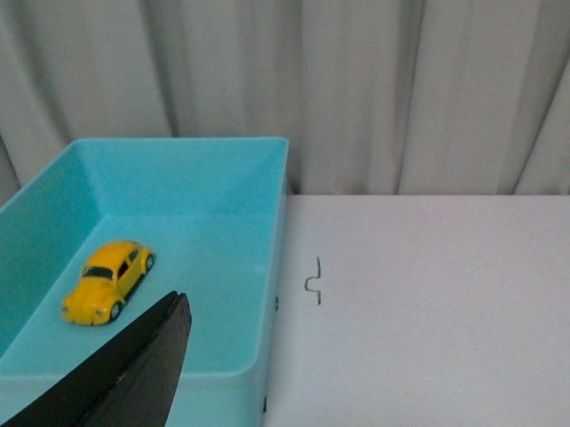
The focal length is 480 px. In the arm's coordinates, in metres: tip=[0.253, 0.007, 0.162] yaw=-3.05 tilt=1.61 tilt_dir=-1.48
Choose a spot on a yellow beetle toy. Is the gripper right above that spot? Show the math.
Yellow beetle toy: pixel (109, 279)
Going straight down, the gripper lands: below the image
Error right in the image ≈ -0.205 m
Error up in the image ≈ 0.267 m
Image right, in the arm's axes = (cos(yaw), sin(yaw)) = (cos(-3.05), sin(-3.05)) = (-0.996, -0.091)
Image up, in the arm's axes = (-sin(yaw), cos(yaw)) = (0.091, -0.996)
Move = error right · image right + error up · image up = -0.205 · (-0.996, -0.091) + 0.267 · (0.091, -0.996) = (0.228, -0.247) m
New position = tip + move = (0.253, 0.007) + (0.228, -0.247) = (0.481, -0.240) m
Length of the move = √(0.228² + (-0.247)²) = 0.336 m
Lined up (within 0.02 m)? 0.336 ≥ 0.02, so no
